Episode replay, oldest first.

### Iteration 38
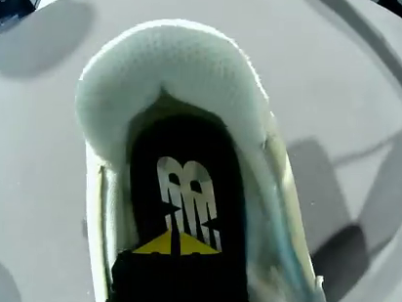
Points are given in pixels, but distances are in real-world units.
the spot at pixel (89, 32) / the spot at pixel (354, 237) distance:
348 mm

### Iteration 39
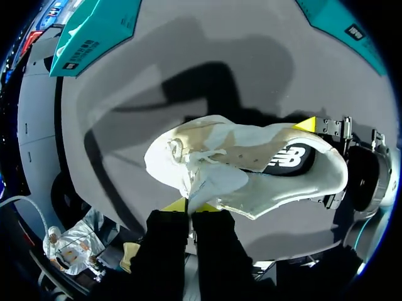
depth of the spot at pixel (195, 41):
180 mm
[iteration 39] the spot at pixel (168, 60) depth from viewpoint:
204 mm
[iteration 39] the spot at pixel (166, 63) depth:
206 mm
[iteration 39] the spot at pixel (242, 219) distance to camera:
239 mm
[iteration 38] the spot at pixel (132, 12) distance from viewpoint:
179 mm
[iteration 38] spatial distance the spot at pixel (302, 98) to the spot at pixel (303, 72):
31 mm
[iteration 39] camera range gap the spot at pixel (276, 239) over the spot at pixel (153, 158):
35 mm
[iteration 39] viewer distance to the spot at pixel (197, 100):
210 mm
